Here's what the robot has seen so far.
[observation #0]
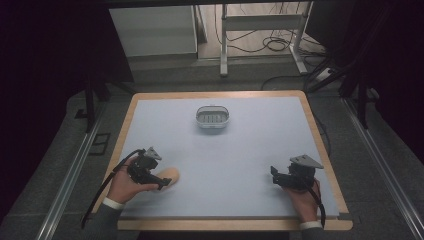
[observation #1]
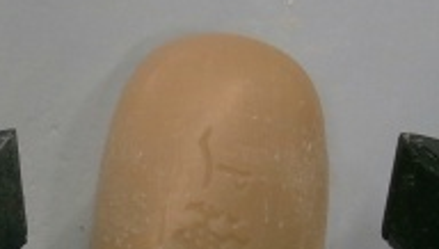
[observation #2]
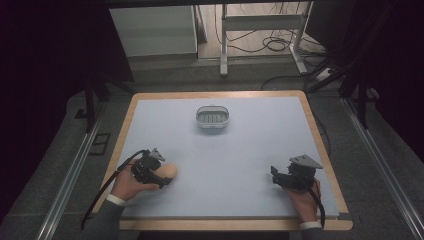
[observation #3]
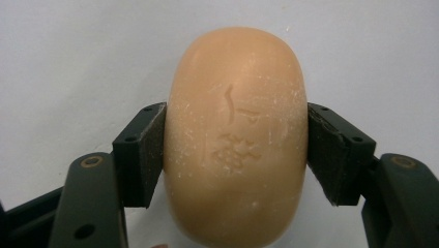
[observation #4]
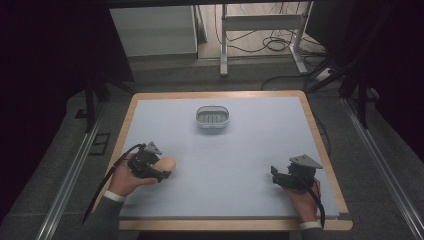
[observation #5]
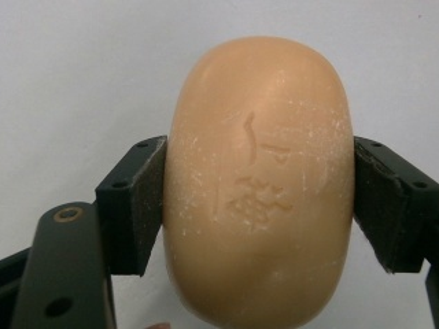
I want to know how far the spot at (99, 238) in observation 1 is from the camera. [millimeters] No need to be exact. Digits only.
120
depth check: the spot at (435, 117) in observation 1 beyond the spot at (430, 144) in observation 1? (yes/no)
yes
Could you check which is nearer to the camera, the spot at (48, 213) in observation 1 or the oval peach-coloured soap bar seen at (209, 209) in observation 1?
oval peach-coloured soap bar seen at (209, 209) in observation 1
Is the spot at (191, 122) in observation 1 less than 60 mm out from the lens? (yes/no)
no
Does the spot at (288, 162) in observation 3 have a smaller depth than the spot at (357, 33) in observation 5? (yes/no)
yes
